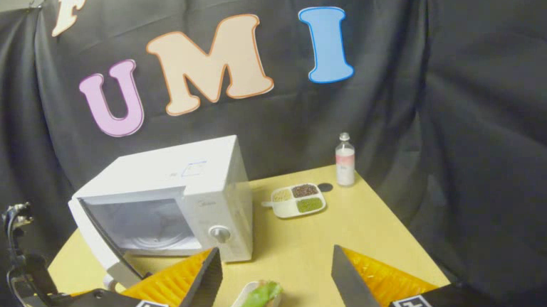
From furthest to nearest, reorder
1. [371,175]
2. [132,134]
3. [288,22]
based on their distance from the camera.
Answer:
[371,175] → [132,134] → [288,22]

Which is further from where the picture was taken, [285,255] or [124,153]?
[124,153]

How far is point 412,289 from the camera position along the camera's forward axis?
0.073 metres

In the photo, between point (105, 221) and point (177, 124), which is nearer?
point (105, 221)

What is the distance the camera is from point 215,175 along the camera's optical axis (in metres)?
0.429

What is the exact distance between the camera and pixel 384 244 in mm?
446

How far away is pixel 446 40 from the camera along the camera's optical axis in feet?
1.731

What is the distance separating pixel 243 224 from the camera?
487mm

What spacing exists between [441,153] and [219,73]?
2.870 feet

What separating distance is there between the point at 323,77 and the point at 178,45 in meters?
0.483

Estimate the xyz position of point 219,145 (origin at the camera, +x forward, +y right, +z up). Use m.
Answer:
(0.580, -0.139, 0.024)

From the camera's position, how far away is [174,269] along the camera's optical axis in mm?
102

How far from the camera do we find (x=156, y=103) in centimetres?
66.3

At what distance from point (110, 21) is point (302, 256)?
1.017 meters

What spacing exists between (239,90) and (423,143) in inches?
29.59

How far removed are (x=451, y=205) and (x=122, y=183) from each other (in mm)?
1126

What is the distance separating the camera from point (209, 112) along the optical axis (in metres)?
0.710

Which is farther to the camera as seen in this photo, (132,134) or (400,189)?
(400,189)

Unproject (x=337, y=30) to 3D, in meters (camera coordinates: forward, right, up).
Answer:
(0.622, 0.210, 0.457)

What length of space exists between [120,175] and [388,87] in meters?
0.916

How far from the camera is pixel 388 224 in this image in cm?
50.4

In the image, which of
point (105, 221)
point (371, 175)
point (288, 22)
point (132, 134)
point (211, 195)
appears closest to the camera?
point (211, 195)

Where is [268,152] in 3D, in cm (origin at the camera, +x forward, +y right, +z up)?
(79.5, -1.8, 0.4)
